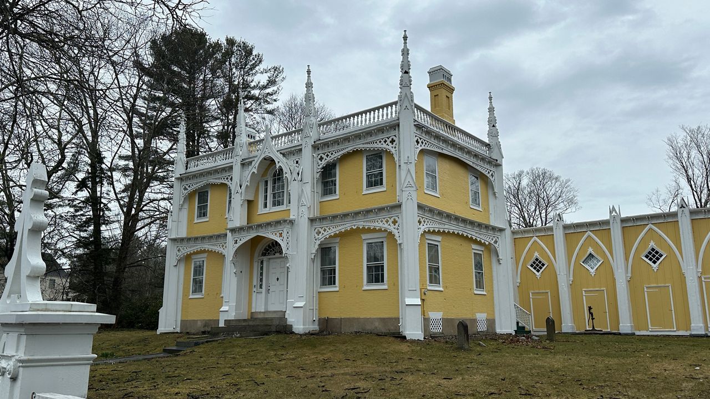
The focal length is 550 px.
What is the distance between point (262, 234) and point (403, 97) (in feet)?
26.1

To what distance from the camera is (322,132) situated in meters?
22.5

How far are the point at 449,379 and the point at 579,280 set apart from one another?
18.2 metres

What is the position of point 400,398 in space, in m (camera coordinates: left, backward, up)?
(-0.75, -9.08, -3.32)

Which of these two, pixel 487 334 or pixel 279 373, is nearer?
pixel 279 373

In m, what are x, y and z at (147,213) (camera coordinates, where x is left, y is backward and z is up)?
(12.97, -34.06, -0.88)

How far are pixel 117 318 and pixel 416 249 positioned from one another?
19545mm

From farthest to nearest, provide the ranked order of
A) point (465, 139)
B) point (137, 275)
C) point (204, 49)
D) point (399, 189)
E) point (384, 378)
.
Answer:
point (137, 275) > point (204, 49) > point (465, 139) > point (399, 189) > point (384, 378)

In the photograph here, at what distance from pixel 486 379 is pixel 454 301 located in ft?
34.2

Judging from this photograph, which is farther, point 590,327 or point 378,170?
point 590,327

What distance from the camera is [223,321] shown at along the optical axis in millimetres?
22484

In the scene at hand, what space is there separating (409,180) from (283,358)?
7.57 meters

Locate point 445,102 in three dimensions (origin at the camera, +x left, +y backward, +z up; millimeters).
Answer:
(-4186, -25188, 4493)

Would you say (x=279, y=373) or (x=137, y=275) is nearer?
(x=279, y=373)

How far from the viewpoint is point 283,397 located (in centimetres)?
940

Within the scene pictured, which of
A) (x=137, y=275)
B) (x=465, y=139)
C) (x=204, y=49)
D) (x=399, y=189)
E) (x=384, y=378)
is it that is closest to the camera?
(x=384, y=378)

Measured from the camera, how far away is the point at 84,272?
3030cm

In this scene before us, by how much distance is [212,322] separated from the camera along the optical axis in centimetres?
2470

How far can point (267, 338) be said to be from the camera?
18656 millimetres

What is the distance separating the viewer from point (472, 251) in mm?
23031

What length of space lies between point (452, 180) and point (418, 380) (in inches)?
513

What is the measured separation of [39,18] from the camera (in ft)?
19.4

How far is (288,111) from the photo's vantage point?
4356cm
